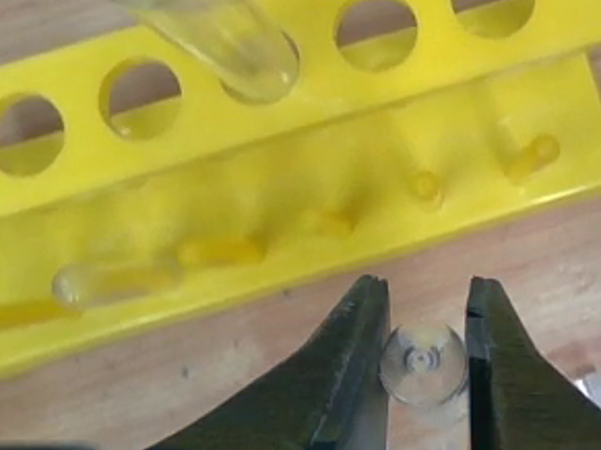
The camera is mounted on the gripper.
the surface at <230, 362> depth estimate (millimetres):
327
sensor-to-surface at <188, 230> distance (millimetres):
319
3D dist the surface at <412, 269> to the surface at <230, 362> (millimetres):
72
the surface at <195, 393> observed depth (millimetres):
329
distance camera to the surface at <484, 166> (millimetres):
300
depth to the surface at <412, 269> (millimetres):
317
